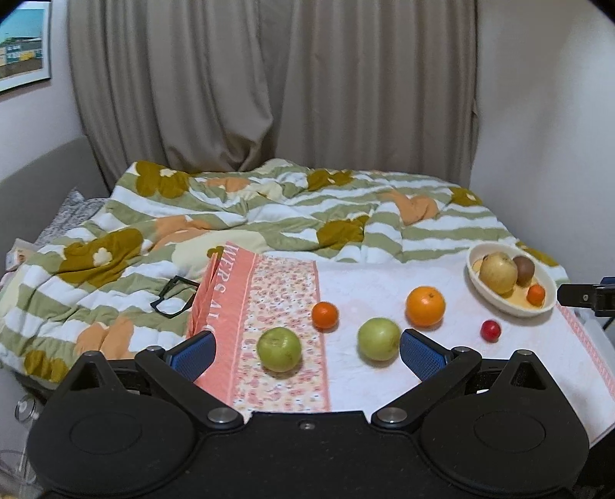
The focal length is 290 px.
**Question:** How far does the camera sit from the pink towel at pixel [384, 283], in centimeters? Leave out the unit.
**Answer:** 45.6

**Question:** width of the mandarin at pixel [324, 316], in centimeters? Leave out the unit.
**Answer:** 3.8

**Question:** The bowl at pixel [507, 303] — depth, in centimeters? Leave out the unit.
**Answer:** 36.0

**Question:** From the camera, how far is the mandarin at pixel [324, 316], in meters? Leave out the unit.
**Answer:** 0.373

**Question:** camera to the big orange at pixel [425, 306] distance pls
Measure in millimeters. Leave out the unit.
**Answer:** 361

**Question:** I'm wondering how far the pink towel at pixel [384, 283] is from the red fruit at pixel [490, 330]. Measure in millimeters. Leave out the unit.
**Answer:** 187

